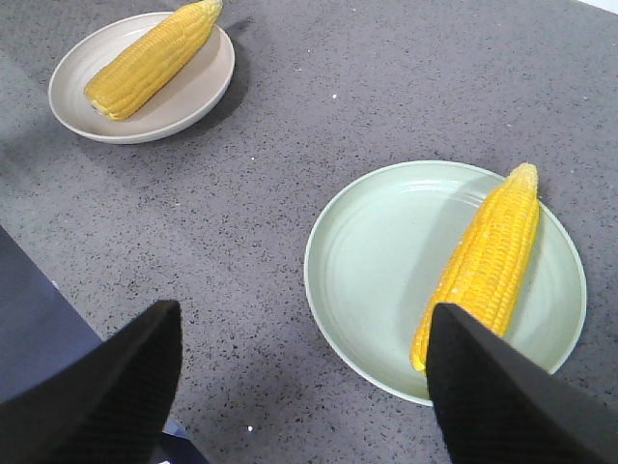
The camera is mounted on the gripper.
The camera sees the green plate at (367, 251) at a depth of 37 centimetres.
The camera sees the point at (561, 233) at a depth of 35 centimetres.
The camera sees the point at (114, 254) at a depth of 41 centimetres.
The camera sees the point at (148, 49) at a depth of 48 centimetres.
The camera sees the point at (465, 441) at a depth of 10 centimetres.
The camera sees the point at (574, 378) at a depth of 32 centimetres.
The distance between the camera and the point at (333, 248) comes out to 37 centimetres.
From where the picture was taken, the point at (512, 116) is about 45 centimetres away.
